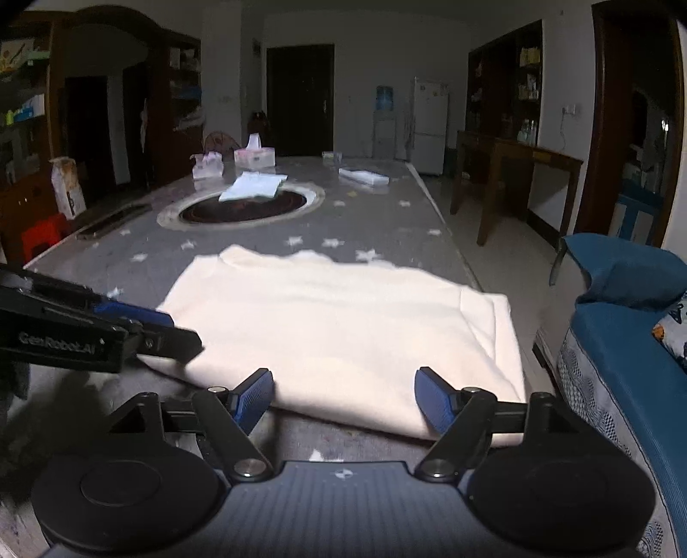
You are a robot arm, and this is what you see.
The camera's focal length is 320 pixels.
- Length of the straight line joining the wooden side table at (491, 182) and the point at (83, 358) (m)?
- 2.27 metres.
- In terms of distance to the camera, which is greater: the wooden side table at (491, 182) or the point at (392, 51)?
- The point at (392, 51).
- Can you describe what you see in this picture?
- A black gripper with blue fingertips is at a piece of pale cream cloth on a grey table with white stars, with another gripper reaching in from the left and a room with a blue sofa, wooden shelves and a white fridge beyond.
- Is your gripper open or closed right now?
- It's open.
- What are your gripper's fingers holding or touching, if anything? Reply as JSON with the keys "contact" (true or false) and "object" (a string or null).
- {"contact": true, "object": "cream-coloured cloth"}
